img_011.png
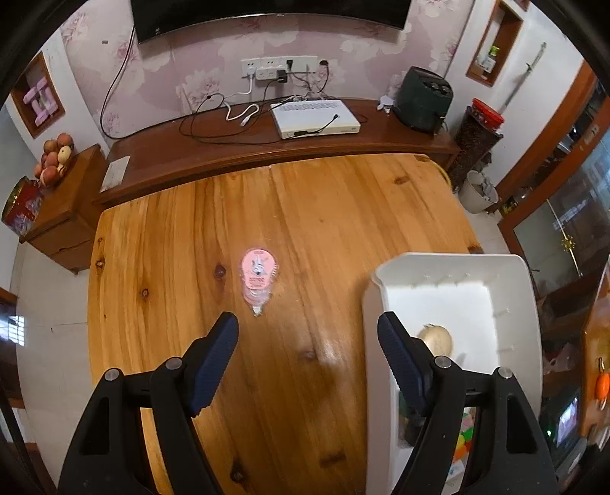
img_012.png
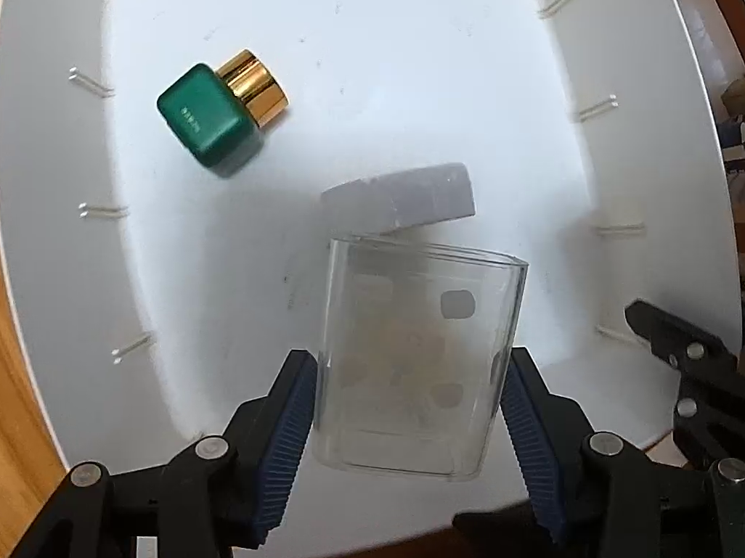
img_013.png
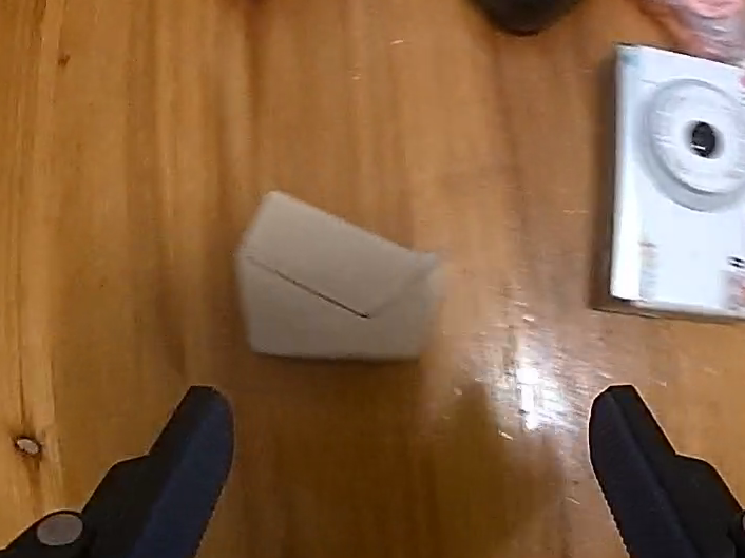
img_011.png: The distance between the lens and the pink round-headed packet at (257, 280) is 261 millimetres.
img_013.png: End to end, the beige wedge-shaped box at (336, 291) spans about 58 millimetres.
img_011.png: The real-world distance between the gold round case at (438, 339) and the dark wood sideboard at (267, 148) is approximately 786 millimetres.
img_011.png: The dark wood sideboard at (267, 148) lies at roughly 779 millimetres from the camera.
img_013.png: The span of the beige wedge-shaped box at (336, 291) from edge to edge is 40 millimetres.
